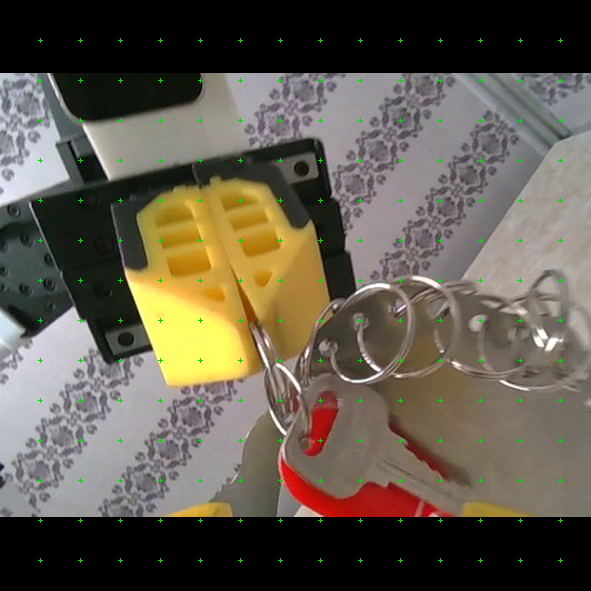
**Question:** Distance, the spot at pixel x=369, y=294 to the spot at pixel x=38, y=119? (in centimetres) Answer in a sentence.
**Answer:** I get 71.0 cm.

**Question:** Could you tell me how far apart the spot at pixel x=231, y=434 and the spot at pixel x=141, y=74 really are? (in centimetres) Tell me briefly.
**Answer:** About 66.9 cm, straight-line.

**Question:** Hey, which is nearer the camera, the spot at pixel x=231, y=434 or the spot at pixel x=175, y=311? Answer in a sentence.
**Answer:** That's the spot at pixel x=175, y=311.

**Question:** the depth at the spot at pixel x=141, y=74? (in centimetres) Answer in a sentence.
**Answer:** It's about 16.6 cm away.

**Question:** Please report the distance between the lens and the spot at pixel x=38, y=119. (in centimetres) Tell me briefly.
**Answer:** 72.0 cm from the camera.

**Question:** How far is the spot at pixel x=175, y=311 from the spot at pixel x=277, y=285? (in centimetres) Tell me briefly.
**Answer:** Around 2.5 cm, point to point.

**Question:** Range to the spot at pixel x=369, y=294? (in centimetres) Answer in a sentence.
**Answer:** The spot at pixel x=369, y=294 sits about 14.7 cm away.

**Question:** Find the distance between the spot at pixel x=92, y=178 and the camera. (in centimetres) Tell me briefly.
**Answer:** 25.1 cm or so.

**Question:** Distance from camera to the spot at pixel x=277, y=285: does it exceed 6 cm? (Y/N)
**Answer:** Y

